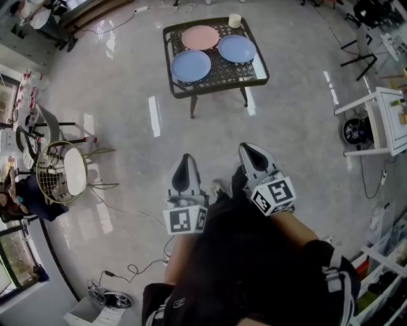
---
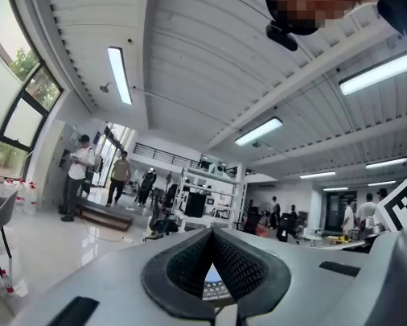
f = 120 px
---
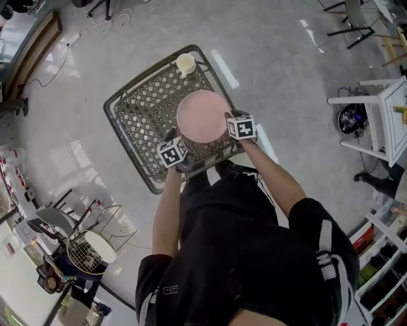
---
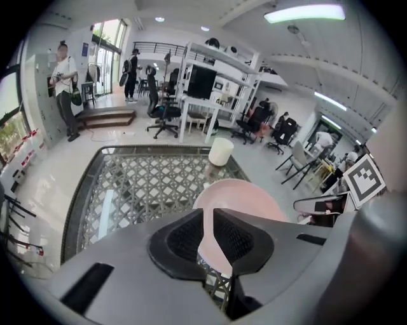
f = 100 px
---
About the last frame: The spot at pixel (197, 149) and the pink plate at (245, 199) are 1.0 ft apart.
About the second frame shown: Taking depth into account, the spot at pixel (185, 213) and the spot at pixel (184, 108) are 7.0 ft apart.
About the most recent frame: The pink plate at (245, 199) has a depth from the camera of 0.9 ft.
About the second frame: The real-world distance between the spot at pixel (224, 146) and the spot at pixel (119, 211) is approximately 11.5 ft.
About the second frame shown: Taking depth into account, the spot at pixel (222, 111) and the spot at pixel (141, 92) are 5.2 ft apart.
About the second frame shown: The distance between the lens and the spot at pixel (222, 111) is 7.6 ft.
